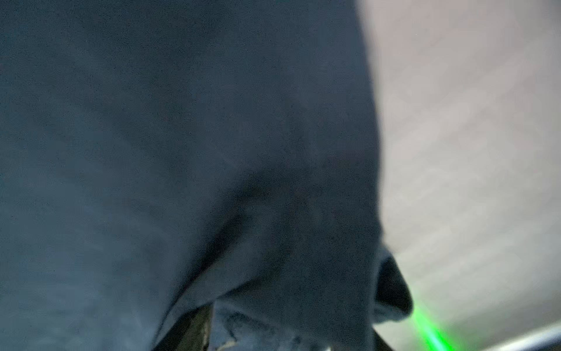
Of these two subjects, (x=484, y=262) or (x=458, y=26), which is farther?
(x=484, y=262)

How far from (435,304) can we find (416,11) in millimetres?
126

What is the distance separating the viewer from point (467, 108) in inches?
2.44

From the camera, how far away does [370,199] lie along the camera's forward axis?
0.076 m

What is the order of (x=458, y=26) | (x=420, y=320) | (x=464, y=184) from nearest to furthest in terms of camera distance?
(x=458, y=26) → (x=464, y=184) → (x=420, y=320)

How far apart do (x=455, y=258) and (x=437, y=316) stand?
4.2 cm

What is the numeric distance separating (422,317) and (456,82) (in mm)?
114

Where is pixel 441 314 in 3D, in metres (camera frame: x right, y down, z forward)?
(0.094, 0.071, 0.107)

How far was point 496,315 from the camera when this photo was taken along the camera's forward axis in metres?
0.107

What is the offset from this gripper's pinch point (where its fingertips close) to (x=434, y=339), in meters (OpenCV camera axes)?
(0.100, 0.041, 0.023)

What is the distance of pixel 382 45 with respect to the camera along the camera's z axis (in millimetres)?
55

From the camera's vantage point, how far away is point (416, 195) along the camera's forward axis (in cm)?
7.5

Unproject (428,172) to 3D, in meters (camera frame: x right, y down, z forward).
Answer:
(0.058, -0.001, 0.071)

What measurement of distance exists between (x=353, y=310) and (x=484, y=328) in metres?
0.106

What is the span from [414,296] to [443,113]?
8.7cm

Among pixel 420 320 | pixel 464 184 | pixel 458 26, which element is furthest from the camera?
pixel 420 320

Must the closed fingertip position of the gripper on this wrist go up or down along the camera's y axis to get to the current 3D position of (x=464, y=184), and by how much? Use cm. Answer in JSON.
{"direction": "up", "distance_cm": 4.8}

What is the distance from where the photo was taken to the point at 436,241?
0.085 metres

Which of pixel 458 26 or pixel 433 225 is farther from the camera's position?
pixel 433 225

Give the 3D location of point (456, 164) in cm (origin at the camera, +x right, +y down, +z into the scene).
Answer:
(6.7, -0.4, 7.0)

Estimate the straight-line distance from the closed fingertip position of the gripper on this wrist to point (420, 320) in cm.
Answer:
9.0

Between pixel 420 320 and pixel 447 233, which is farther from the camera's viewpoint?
pixel 420 320

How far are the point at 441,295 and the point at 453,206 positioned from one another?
0.053 meters

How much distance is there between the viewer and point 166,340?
6.5cm

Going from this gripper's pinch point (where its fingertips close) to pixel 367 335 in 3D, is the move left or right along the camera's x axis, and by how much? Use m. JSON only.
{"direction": "right", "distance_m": 0.031}

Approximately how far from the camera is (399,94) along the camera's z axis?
6.0 cm

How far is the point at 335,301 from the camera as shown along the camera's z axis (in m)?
0.077
